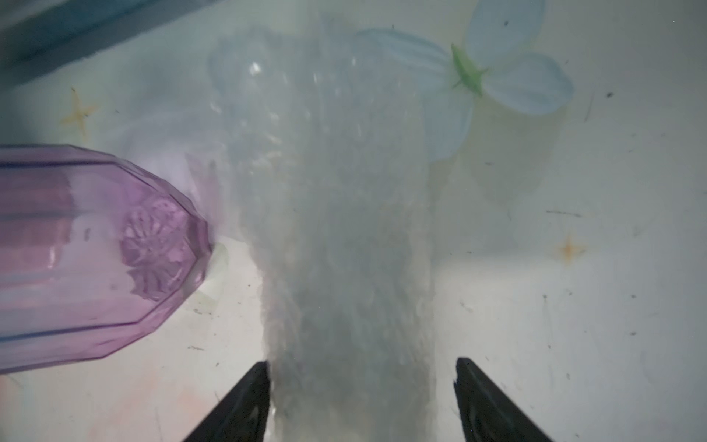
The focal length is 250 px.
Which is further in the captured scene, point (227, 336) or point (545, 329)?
point (227, 336)

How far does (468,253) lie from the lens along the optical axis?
14.0 cm

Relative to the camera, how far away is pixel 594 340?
5.16 inches

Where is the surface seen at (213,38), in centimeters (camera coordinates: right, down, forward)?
(-9.3, -11.5, 16.1)

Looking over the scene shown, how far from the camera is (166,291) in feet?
0.408

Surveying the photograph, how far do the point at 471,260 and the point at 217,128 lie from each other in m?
0.174

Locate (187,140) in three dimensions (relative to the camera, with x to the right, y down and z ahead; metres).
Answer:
(-0.110, -0.054, 0.162)

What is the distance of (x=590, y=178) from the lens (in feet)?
0.434

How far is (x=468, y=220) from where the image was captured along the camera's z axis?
14.0 centimetres

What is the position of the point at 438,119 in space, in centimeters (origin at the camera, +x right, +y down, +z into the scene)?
(4.7, -5.9, 14.3)

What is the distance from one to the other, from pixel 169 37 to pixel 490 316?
26.0 centimetres

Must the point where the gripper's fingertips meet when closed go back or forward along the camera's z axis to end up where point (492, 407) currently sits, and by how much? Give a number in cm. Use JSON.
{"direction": "back", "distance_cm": 2.6}

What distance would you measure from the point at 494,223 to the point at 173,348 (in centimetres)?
21.3

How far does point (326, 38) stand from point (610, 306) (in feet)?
0.696

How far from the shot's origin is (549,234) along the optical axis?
5.30 inches

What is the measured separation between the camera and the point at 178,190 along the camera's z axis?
162mm

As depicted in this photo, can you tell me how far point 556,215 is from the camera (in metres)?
0.134

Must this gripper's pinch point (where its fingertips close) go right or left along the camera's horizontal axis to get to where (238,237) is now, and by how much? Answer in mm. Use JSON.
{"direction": "left", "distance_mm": 75}

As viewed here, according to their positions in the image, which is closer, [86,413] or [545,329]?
[545,329]

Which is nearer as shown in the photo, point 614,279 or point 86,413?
point 614,279

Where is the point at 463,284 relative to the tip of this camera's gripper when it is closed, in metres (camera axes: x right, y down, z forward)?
(0.060, -0.022, 0.045)

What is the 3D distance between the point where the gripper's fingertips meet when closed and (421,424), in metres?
0.080

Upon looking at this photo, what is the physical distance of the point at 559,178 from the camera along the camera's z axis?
0.441 feet

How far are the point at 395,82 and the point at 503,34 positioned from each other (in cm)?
6.3

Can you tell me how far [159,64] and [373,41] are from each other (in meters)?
0.143
